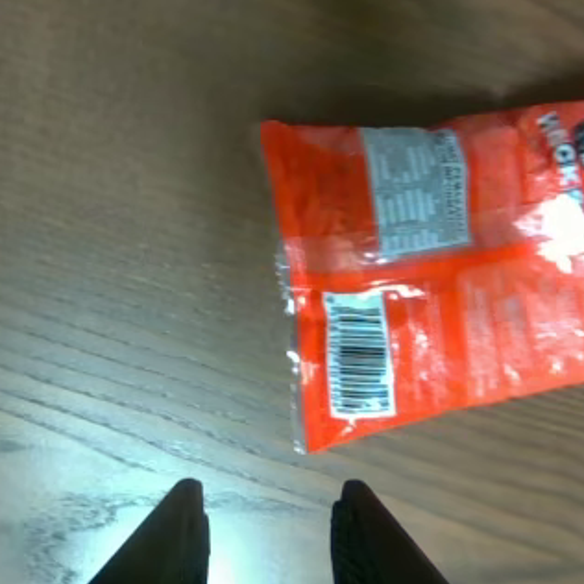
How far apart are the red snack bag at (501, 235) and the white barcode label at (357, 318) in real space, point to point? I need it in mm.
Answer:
53mm.
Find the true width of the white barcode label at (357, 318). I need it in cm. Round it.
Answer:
2cm.
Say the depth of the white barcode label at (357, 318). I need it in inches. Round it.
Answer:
8in.
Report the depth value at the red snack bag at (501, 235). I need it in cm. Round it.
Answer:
19cm.
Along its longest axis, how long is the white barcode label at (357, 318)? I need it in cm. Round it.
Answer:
4cm.
